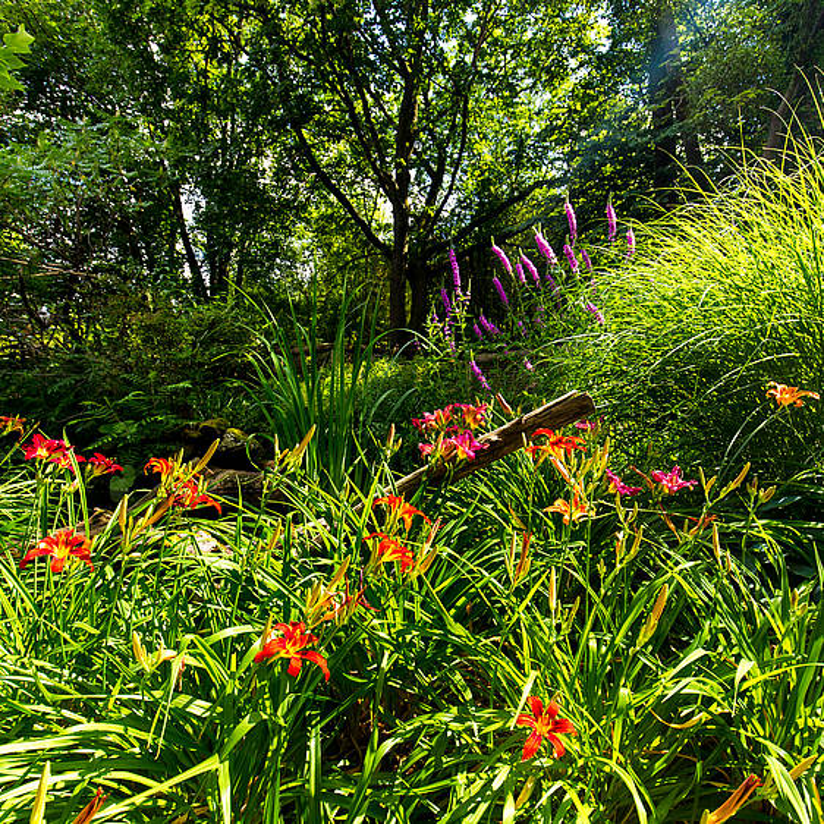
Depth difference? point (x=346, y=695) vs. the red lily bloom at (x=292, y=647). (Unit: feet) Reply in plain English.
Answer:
Looks like 1.3 feet.
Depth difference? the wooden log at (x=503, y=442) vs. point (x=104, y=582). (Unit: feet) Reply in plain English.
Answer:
Looks like 1.8 feet.
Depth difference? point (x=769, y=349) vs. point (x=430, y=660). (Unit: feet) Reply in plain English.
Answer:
Looks like 2.3 feet.
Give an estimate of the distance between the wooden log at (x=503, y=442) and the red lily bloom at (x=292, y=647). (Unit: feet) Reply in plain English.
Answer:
3.6 feet or so.
